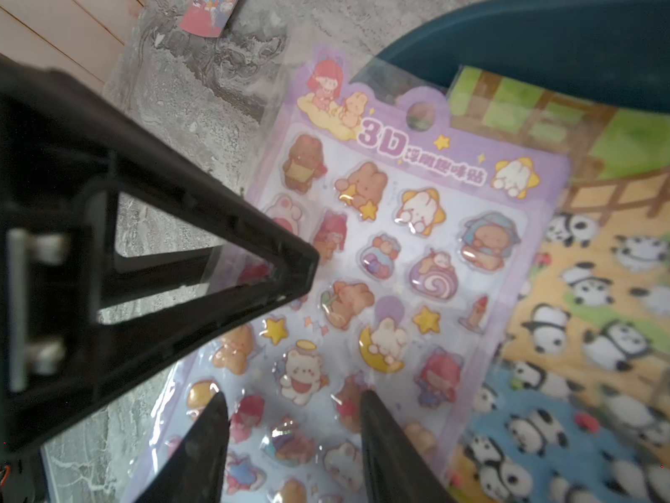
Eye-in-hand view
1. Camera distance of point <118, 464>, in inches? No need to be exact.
approx. 8 inches
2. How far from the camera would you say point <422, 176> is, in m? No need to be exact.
approx. 0.11 metres
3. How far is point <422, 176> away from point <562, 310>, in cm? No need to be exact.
approx. 6 centimetres
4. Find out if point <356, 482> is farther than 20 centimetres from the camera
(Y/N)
N
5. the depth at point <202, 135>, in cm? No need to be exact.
approx. 25 centimetres
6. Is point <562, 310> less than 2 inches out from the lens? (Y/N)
N
